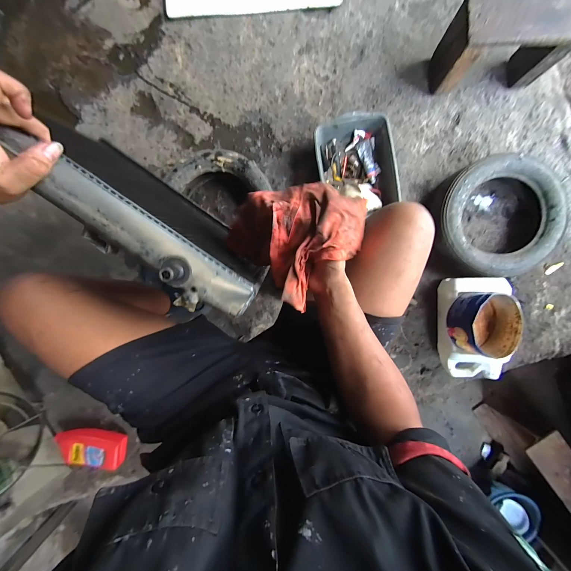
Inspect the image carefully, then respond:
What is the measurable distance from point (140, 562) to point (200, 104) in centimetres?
108.0

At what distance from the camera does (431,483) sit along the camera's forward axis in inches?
9.80

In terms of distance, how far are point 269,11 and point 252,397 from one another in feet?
3.898

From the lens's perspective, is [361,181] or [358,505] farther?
[361,181]

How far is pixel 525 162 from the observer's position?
716 millimetres

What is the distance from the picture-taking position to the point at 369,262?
1.378ft

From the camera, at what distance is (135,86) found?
2.766 feet

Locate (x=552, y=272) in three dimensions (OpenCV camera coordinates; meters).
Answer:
(0.914, -0.045, 0.823)

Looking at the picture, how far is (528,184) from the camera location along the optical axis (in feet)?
2.412

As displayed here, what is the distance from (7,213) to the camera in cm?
87.9

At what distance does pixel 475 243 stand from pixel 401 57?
26.65 inches

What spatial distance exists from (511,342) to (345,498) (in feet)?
2.624

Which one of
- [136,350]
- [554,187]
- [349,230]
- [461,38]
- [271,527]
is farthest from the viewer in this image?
[554,187]

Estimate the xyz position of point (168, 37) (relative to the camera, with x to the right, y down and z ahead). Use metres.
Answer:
(-0.405, -0.858, 0.832)

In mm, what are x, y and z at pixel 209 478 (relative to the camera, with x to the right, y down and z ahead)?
(-68, 171, 213)

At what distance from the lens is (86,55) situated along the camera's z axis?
84.5cm

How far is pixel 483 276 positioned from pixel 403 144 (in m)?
0.506

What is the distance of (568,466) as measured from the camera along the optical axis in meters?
0.789

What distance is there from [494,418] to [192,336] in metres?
1.267

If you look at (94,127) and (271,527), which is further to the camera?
(94,127)

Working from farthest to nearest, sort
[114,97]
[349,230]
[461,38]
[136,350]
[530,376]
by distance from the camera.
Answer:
[530,376] > [114,97] > [461,38] > [136,350] > [349,230]

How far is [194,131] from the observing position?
0.849 metres

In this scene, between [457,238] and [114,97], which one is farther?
[114,97]
